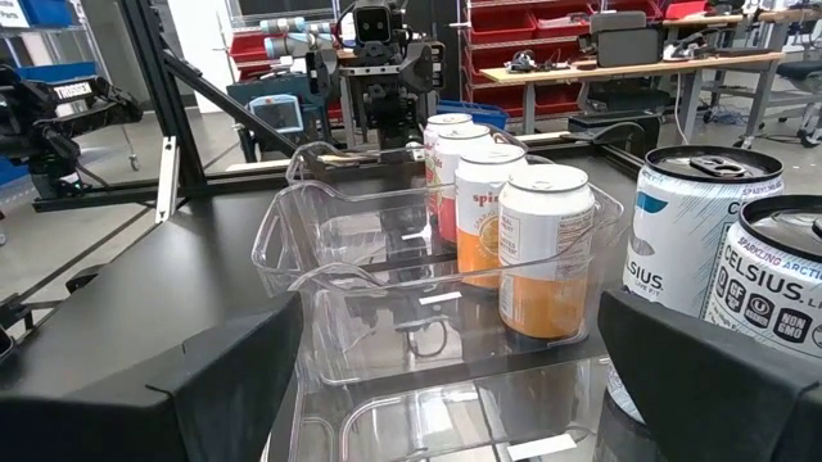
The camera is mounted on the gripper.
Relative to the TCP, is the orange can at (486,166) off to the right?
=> yes
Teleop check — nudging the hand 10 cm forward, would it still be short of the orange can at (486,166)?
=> yes
